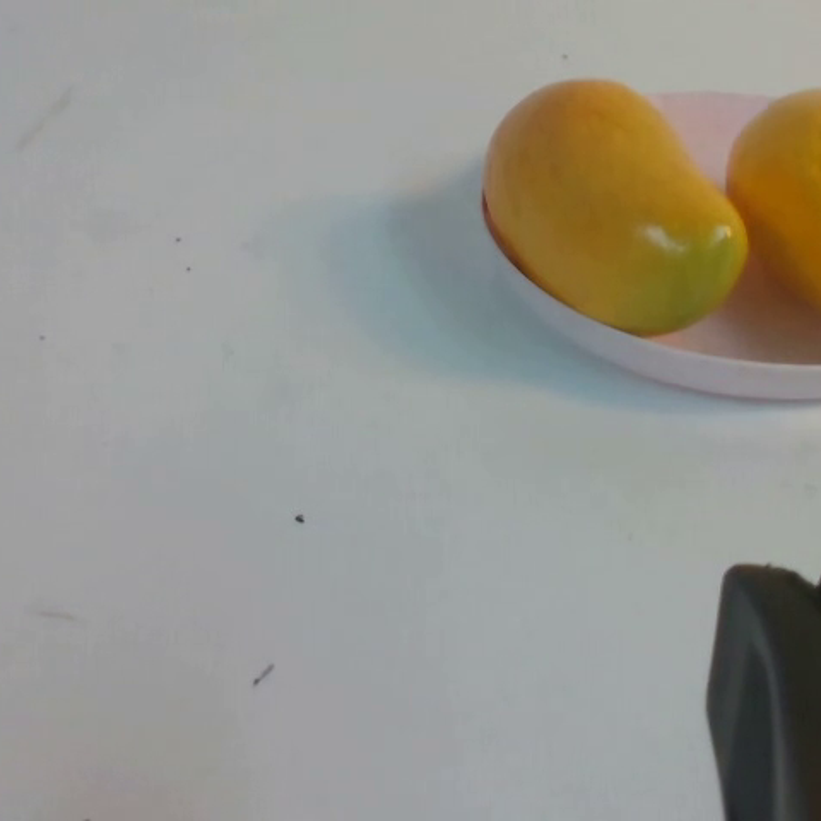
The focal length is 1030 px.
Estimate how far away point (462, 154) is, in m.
0.436
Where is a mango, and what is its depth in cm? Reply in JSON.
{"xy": [604, 212], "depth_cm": 29.9}
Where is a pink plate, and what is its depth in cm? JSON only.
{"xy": [763, 346], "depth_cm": 33.2}
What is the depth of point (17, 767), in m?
0.234
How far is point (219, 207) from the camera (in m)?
0.407
